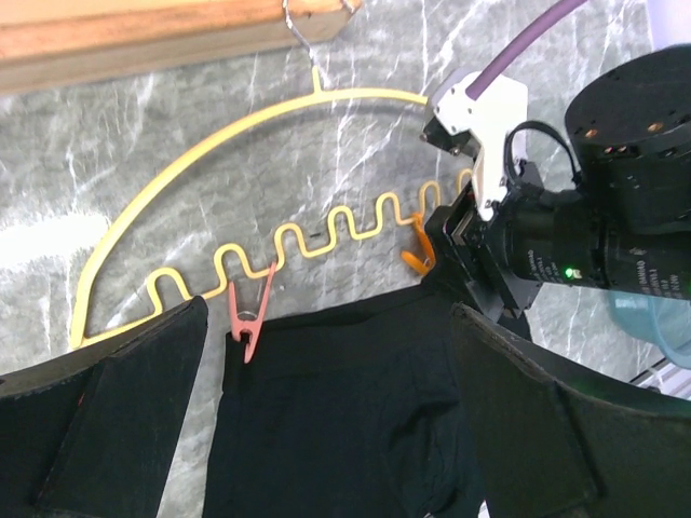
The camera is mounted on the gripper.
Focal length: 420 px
Lining my fingers up with the orange clip @ (418, 263) takes a sideways move of 7.2 centimetres right.
The forward offset of the smooth red clip @ (241, 326) from the gripper's fingertips along the approach axis is 7.8 centimetres.
The left-right offset of the smooth red clip @ (241, 326) with respect to the end effector is 7.0 centimetres left.
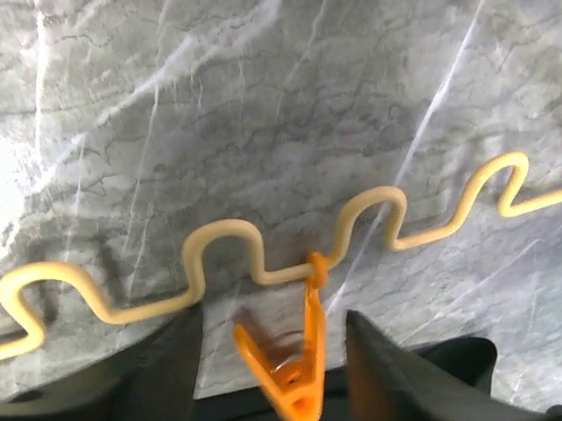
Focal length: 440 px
Lining my fingers up with the orange clip takes a sideways move of 0.6 centimetres right.
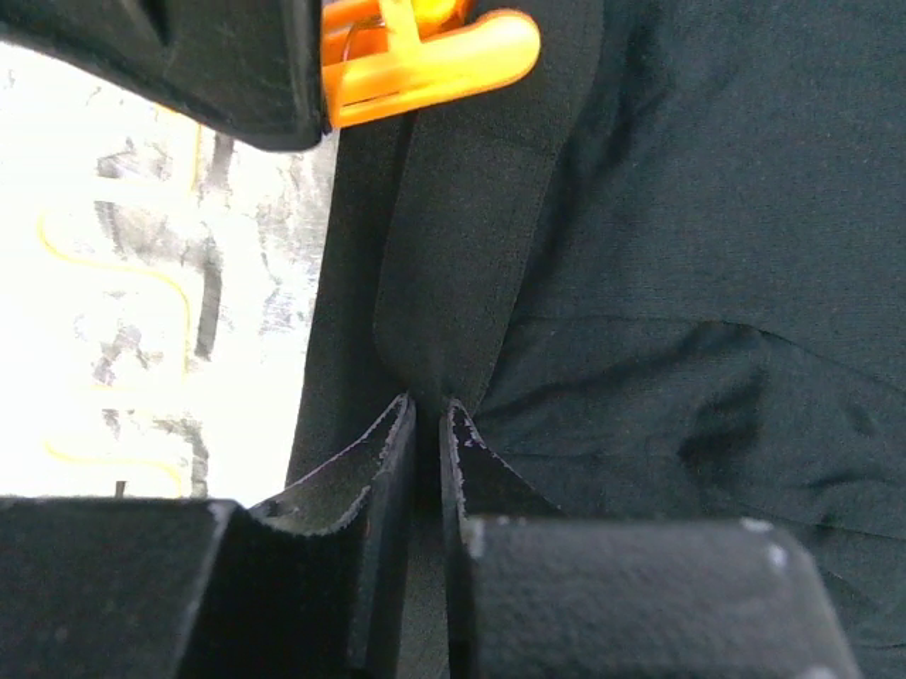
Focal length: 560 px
Lining my fingers up with the orange clip @ (394, 55) takes a sideways move of 0.5 centimetres left.
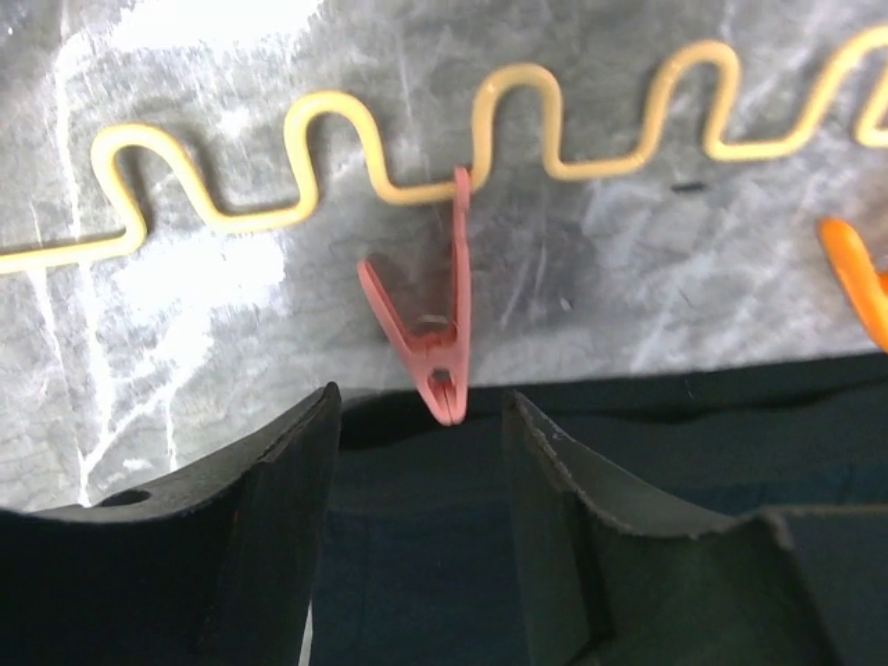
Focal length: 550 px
Lining my fingers up with the orange clip @ (865, 285) takes a sideways move of 14.3 centimetres right.
